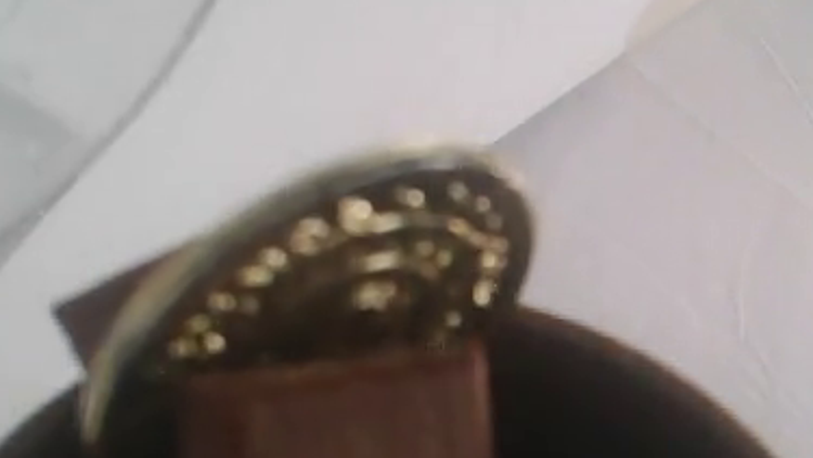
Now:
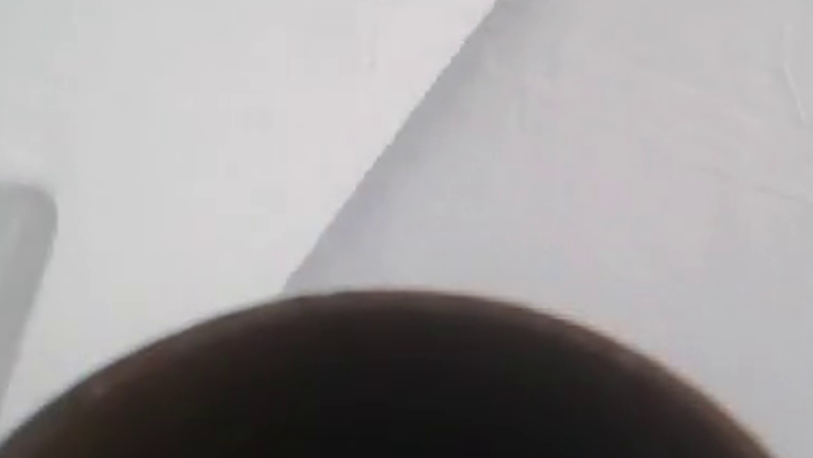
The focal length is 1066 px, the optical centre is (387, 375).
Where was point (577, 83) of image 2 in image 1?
[561, 242]
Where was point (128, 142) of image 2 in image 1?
[178, 135]
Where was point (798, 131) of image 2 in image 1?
[745, 351]
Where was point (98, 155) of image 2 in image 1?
[148, 136]
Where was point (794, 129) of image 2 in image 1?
[741, 347]
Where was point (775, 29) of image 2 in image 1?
[745, 254]
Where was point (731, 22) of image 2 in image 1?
[709, 235]
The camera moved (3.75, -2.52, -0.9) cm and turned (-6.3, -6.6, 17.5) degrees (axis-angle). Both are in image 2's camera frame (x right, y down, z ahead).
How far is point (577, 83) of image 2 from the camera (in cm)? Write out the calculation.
Match in image 1: (561, 242)
Lens distortion: small
Corrected for the turn = (561, 242) rotated by (6.3, 6.6, -17.5) degrees = (625, 50)
Shift in x = 625 − 577 = 48 px
Pixels from centre = 625 − 387 = 238 px
Depth = (focal length × move right − pixels from centre × move ahead) / shift = (1066 × 3.75 − 238 × (-0.9)) / 48 = (3997.5 − (-214.2)) / 48 = 4211.7 / 48 = 87.7 cm
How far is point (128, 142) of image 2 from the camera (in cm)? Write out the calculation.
Match in image 1: (178, 135)
Lens distortion: small
Corrected for the turn = (178, 135) rotated by (6.3, 6.6, -17.5) degrees = (217, 73)
Shift in x = 217 − 128 = 89 px
Pixels from centre = 217 − 387 = -170 px
Depth = (focal length × move right − pixels from centre × move ahead) / shift = (1066 × 3.75 − (-170) × (-0.9)) / 89 = (3997.5 − 153) / 89 = 3844.5 / 89 = 43.2 cm
